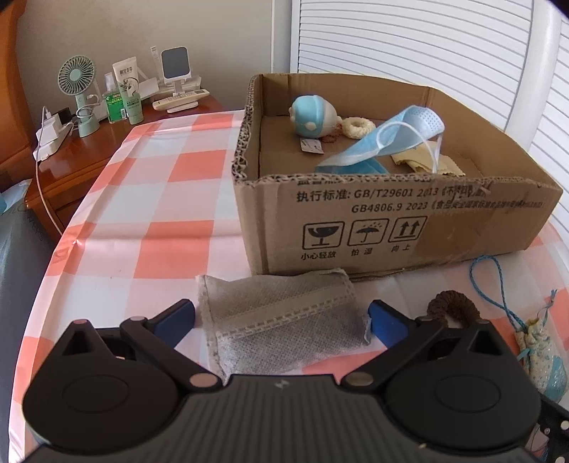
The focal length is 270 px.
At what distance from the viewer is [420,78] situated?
42.0 cm

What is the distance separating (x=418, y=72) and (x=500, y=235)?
1.486ft

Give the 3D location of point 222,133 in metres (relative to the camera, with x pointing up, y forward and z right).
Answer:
(0.131, 0.305, -0.073)

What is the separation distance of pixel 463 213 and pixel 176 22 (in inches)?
34.22

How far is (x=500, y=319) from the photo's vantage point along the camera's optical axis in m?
0.138

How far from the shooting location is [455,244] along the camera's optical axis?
0.485 ft

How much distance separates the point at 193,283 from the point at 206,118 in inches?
10.62

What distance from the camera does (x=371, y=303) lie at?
5.25 inches

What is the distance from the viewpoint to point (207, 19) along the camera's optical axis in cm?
58.4

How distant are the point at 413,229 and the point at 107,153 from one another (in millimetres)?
509

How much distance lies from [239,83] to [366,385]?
958 mm

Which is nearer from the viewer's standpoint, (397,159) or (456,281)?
(456,281)

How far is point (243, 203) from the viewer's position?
0.112 m

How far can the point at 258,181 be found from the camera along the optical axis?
0.106 m

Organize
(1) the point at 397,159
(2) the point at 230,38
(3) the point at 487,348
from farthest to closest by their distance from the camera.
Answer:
(2) the point at 230,38
(1) the point at 397,159
(3) the point at 487,348

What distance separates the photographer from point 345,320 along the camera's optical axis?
0.445ft

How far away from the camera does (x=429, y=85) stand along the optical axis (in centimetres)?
40.8

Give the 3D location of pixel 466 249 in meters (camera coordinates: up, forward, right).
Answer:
(-0.007, 0.153, 0.130)

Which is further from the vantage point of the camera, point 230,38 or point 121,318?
point 230,38

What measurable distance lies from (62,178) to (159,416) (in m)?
0.519

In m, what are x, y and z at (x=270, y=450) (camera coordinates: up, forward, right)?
(-0.040, 0.038, -0.002)

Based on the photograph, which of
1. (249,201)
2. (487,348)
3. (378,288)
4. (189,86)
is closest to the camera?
(487,348)

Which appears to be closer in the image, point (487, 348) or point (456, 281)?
point (487, 348)
